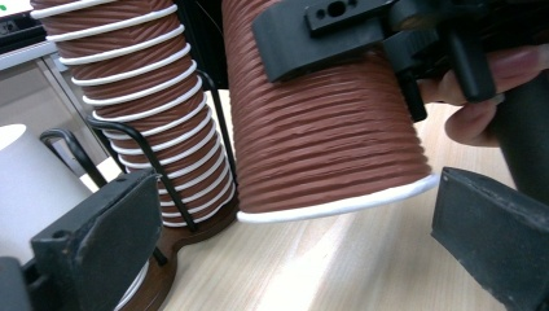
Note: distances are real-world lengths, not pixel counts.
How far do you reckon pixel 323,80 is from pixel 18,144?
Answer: approximately 0.170 metres
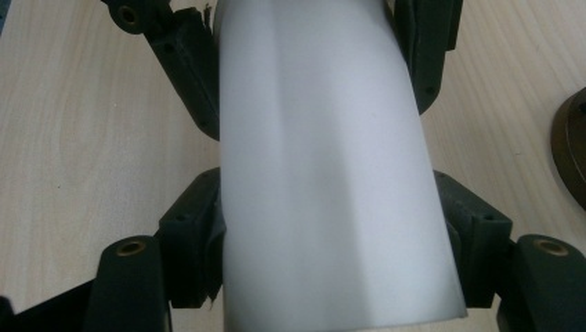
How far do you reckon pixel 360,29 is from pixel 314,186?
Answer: approximately 0.039 metres
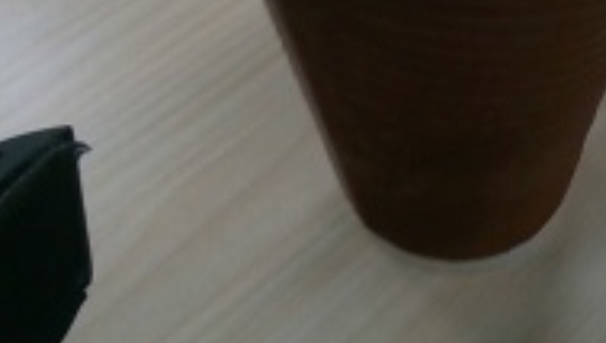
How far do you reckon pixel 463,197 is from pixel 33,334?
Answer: approximately 0.103 metres
